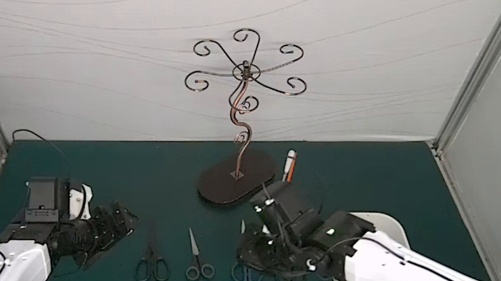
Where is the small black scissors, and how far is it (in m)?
(208, 271), 0.994 m
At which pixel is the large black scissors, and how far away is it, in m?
(154, 266), 0.997 m
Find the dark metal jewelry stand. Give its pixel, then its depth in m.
(237, 178), 1.147 m
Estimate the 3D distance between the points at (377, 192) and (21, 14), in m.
0.911
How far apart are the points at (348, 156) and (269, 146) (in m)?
0.207
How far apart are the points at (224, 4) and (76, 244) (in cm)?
57.3
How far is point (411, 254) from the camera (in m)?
0.541
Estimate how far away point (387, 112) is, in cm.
119.4
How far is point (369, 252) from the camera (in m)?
0.550
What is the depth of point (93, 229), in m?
0.785
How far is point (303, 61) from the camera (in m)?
0.928
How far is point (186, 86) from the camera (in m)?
0.891
